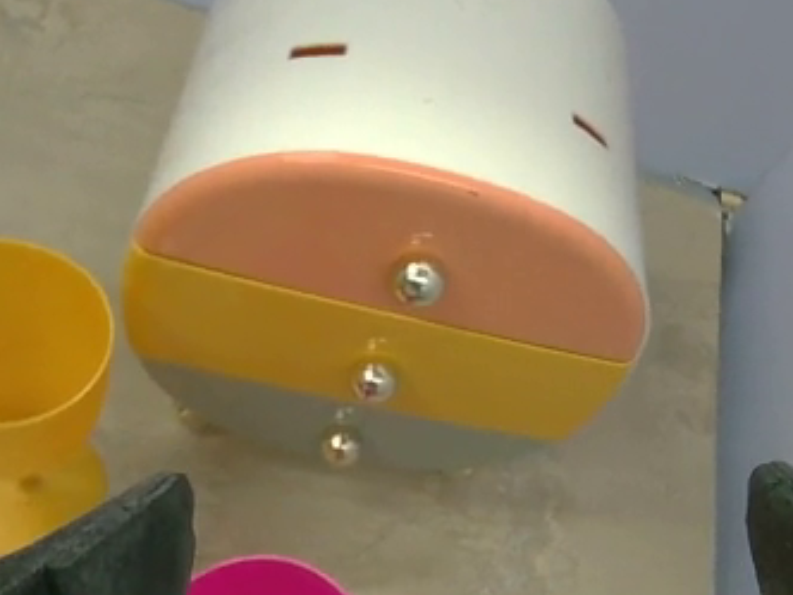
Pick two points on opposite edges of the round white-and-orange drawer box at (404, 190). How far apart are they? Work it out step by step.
Real size ≈ 20.6 cm
Edges: (175, 110), (644, 274)
Size in pixels = √((644 − 175)² + (274 − 110)²) = 497 px
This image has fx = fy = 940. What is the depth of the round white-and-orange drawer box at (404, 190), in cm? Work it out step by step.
Depth = focal length × real size ÷ size in pixels = 940 × 20.6 ÷ 497 = 39.0 cm
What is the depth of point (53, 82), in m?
0.609
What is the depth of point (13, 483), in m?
0.476
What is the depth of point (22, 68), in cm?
60.7
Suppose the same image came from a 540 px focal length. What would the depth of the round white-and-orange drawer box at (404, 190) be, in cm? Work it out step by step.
Depth = focal length × real size ÷ size in pixels = 540 × 20.6 ÷ 497 = 22.4 cm
